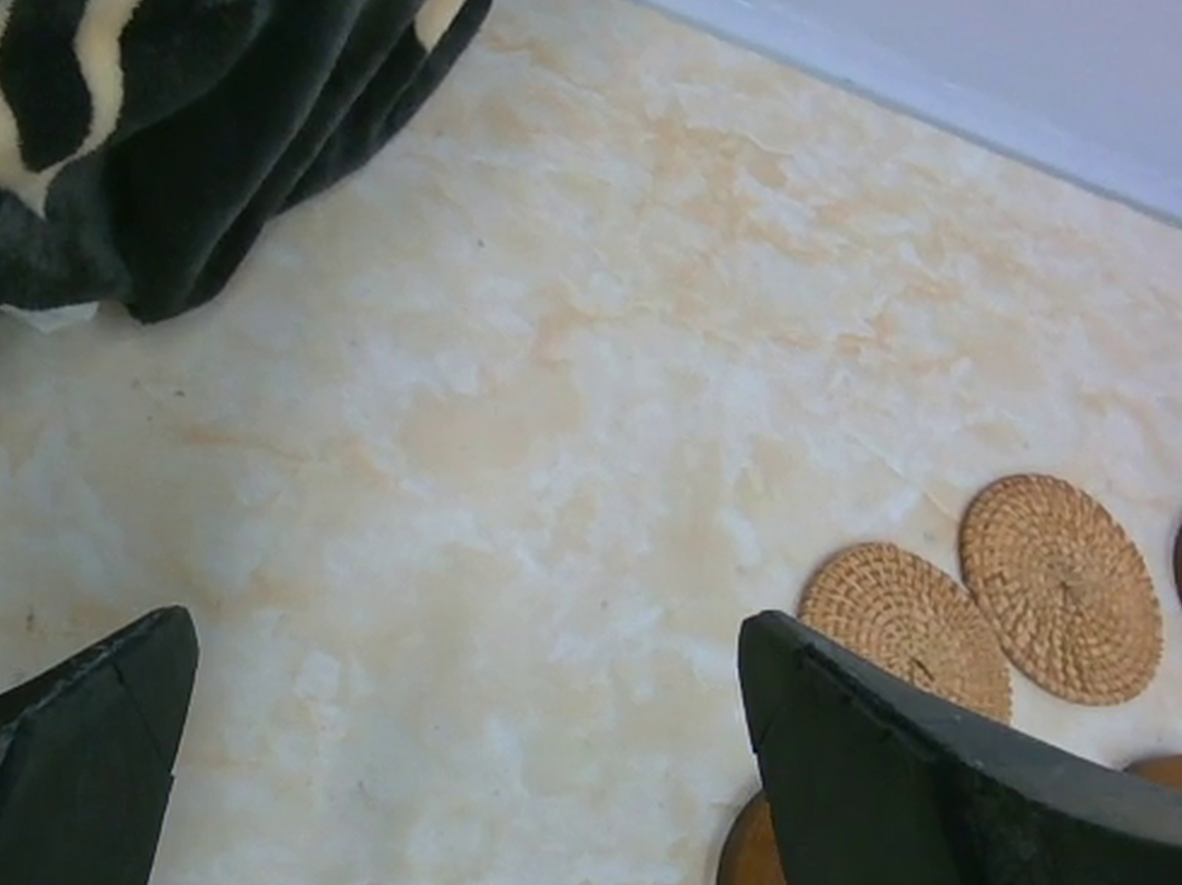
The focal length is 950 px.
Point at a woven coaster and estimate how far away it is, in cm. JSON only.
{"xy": [1057, 575], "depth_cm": 41.4}
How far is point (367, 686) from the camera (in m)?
0.309
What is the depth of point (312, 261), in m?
0.366
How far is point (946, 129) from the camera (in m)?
0.550
